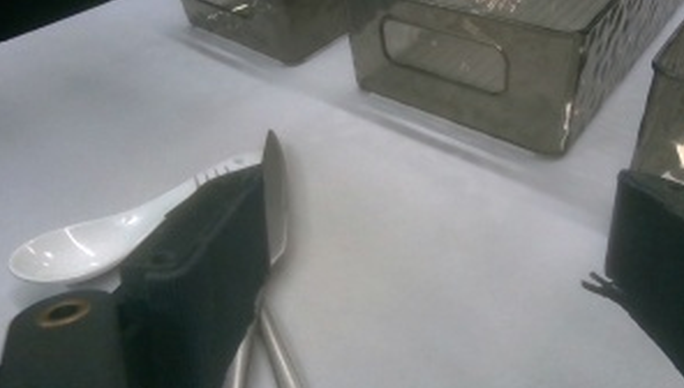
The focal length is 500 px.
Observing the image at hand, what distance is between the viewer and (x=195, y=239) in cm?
7.3

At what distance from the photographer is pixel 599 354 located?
0.189 metres

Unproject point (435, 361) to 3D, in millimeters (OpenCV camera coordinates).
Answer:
(37, 66, 199)

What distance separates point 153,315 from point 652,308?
80 mm

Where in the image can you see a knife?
(273,190)

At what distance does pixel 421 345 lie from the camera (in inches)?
8.07

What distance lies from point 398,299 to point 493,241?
5.4 centimetres

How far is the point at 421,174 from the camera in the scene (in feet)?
0.904

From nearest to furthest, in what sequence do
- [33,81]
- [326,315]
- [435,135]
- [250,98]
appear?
[326,315] → [435,135] → [250,98] → [33,81]

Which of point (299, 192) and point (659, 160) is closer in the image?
point (659, 160)

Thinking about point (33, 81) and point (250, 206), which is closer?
point (250, 206)

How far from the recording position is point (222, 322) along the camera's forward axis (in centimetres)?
7.8

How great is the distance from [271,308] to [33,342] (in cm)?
17.3

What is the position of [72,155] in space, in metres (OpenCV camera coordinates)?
(-0.173, -0.025, 0.341)

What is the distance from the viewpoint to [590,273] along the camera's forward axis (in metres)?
0.213

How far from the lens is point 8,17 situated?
0.549m

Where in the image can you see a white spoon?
(86, 241)

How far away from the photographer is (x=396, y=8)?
10.71 inches

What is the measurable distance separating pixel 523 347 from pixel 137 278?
17.0 cm
